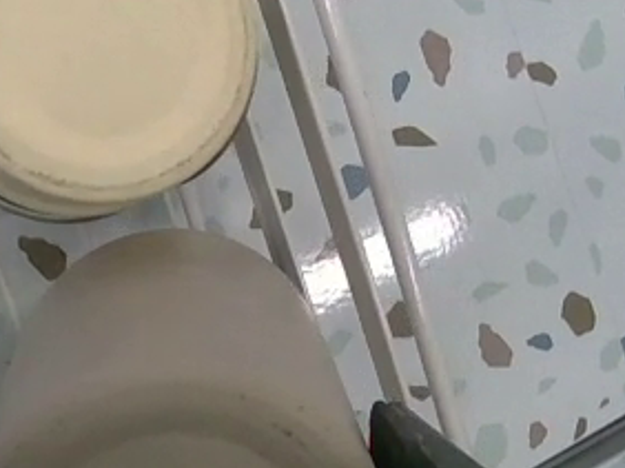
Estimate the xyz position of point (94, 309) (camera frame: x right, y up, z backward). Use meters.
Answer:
(-0.034, -0.012, -0.132)

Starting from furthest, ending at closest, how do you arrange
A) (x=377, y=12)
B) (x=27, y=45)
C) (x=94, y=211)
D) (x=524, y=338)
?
(x=524, y=338)
(x=377, y=12)
(x=94, y=211)
(x=27, y=45)

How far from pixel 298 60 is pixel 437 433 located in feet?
0.337

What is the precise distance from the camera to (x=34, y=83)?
16.0cm

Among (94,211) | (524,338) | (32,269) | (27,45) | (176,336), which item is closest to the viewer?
(176,336)

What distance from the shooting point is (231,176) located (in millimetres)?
308

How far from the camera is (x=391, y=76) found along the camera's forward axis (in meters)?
0.329

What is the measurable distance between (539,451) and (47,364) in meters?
0.282

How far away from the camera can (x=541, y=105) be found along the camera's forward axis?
0.352 meters

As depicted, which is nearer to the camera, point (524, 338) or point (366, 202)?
point (366, 202)

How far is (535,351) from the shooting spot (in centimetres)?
35.5

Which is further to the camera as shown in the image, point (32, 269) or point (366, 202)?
point (366, 202)

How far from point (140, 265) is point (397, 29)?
0.207 m

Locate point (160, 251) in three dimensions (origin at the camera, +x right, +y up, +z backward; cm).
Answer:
(-2.8, -0.3, -15.7)

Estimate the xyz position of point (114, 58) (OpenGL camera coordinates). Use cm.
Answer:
(-3.8, 3.3, -16.4)

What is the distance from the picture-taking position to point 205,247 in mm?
161

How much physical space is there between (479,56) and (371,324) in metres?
0.164

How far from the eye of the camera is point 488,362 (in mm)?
347

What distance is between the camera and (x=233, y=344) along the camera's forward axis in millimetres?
116

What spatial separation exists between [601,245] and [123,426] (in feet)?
0.972

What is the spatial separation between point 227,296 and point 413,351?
209 mm

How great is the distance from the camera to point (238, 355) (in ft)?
0.370

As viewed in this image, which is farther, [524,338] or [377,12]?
[524,338]
